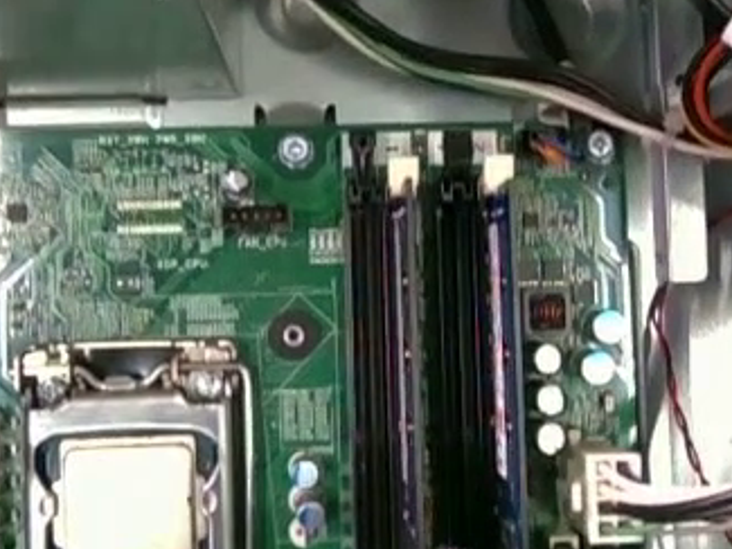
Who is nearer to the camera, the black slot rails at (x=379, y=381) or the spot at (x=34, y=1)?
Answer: the spot at (x=34, y=1)
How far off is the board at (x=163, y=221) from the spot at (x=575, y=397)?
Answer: ~10.4 centimetres
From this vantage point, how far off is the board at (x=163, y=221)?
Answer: ~20.9 centimetres
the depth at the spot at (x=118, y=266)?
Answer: ~20.8 centimetres
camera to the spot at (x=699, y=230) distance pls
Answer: ~22.1 centimetres
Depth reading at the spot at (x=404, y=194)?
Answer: ~20.3 centimetres
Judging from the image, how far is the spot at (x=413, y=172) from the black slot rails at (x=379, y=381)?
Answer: ~4.9 centimetres
